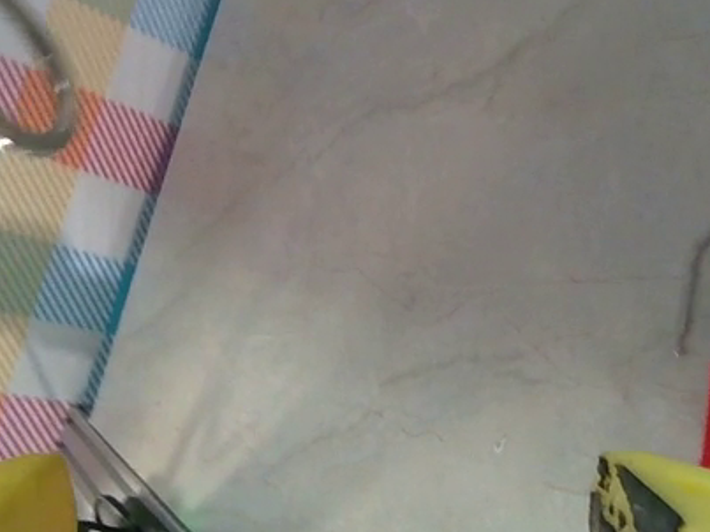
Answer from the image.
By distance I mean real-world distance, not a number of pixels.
Next, the distance between pixel (199,155) and pixel (291,125).
Answer:
Approx. 159 millimeters.
Distance from camera: which is greater, pixel (346,9) or pixel (212,173)?
Answer:
Pixel (212,173).
In this picture, how far from the camera is pixel (610,517)?
Answer:
Approx. 91 millimeters.
Determine whether pixel (534,337) is positioned at a distance of less than 170 millimeters from the camera. Yes or no?
Answer:
No.
distance camera pixel (501,261)
Answer:
Approx. 388 millimeters.
Is pixel (291,125) nearer to the camera than pixel (199,155), or the other way round?
Answer:
Pixel (291,125).
